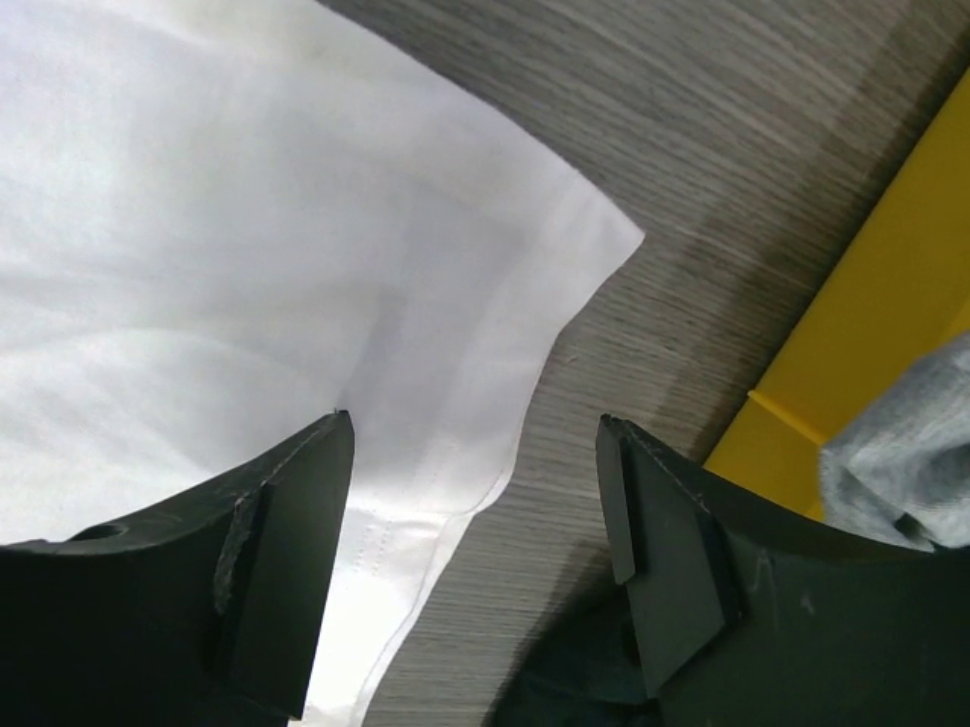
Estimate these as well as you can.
Q: I need to center on the white cloth @ (267, 226). Shift left or right? Reply in plain English.
A: Should be left.
Q: I need to center on the grey garment @ (898, 462). Shift left or right? Reply in plain English.
A: Should be right.
Q: I need to center on the yellow bin @ (894, 302). Shift left or right? Reply in plain English.
A: Should be right.
Q: Where along the depth axis is the yellow bin @ (894, 302), counting from the camera? Reply in plain English.
A: 0.159 m.
